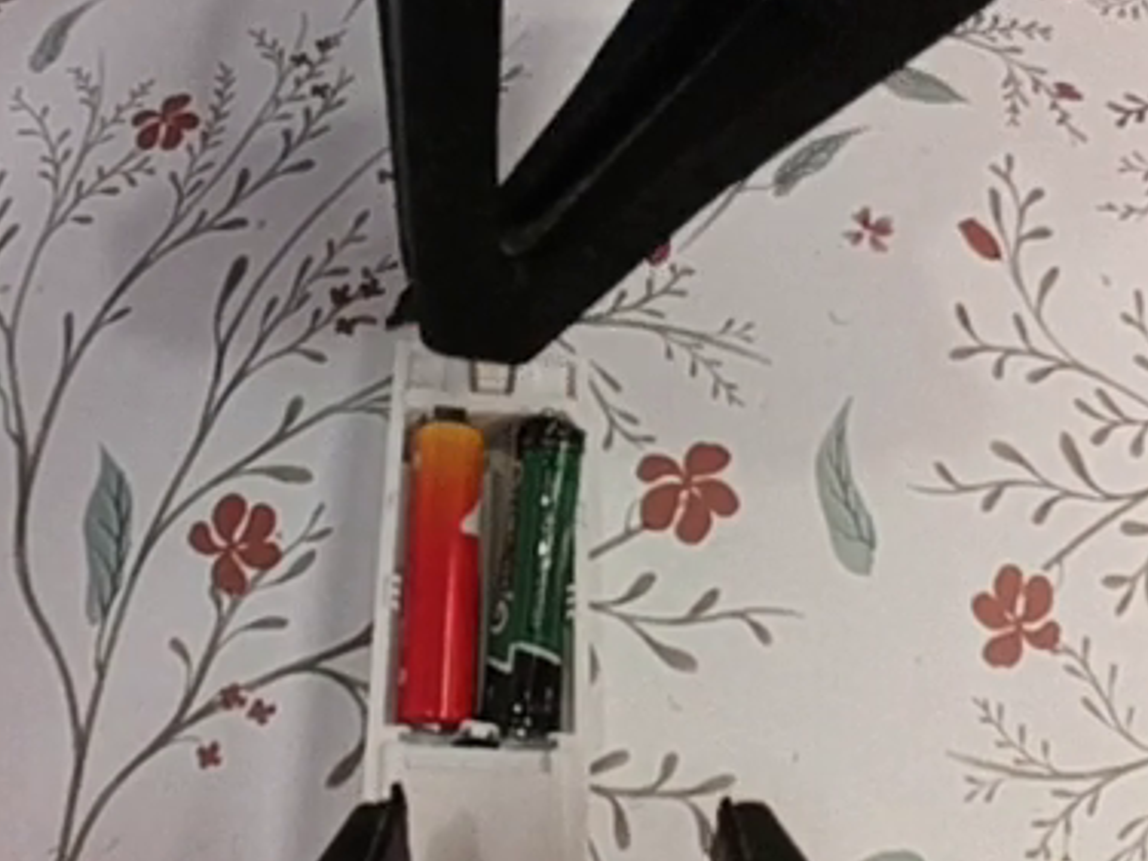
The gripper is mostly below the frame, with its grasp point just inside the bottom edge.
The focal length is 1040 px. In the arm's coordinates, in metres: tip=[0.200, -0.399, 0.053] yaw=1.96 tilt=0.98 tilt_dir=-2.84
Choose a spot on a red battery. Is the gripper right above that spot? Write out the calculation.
Red battery: pixel (451, 451)
Where the gripper would land: (529, 851)
Gap right in the image ~ -0.012 m
Gap up in the image ~ 0.055 m
Image right, in the arm's axes = (cos(yaw), sin(yaw)) = (cos(1.96), sin(1.96)) = (-0.379, 0.925)
Image up, in the arm's axes = (-sin(yaw), cos(yaw)) = (-0.925, -0.379)
Move = gap right * image right + gap up * image up = -0.012 * (-0.379, 0.925) + 0.055 * (-0.925, -0.379) = (-0.046, -0.032) m
New position = tip + move = (0.200, -0.399) + (-0.046, -0.032) = (0.154, -0.431) m
Distance to move = sqrt((-0.046)**2 + (-0.032)**2) = 0.056 m
Lined up (within 0.02 m)? 0.056 >= 0.02, so no
